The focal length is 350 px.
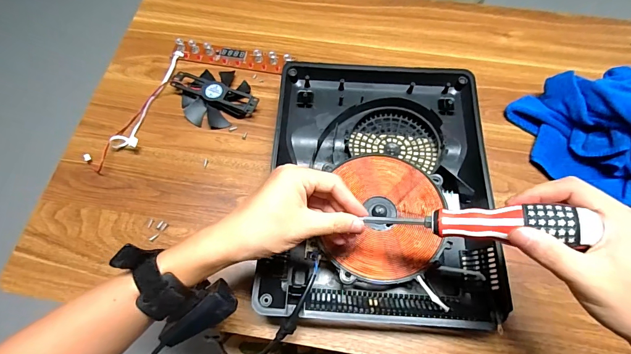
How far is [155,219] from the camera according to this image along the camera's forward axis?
1.528 ft

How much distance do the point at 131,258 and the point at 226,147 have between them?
258mm

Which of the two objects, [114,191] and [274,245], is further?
[114,191]

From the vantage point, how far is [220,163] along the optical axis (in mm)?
501

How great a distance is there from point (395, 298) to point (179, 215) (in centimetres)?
30.1

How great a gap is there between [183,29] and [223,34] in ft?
0.24

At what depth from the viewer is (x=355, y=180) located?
429 mm

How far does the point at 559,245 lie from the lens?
24.4cm

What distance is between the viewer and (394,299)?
412 millimetres

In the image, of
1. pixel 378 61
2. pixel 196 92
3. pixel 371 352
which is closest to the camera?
pixel 371 352

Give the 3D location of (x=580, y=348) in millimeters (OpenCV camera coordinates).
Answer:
(305, 198, 399)

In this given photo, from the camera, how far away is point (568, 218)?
0.25m

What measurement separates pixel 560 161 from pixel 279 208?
16.59 inches

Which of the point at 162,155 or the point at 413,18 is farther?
the point at 413,18

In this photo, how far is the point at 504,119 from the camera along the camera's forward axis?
528mm

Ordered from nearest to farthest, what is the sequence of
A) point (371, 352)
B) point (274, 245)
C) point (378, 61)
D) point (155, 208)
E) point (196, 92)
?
point (274, 245)
point (371, 352)
point (155, 208)
point (196, 92)
point (378, 61)

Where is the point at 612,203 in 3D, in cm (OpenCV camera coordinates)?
(21.4, 1.9, 25.0)

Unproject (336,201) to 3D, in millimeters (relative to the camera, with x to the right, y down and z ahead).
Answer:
(20, 23, 330)

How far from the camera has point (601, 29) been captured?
0.62 m

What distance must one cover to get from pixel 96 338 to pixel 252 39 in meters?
0.49

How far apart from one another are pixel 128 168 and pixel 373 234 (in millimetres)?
360

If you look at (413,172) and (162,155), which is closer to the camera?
(413,172)

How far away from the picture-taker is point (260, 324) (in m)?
0.41
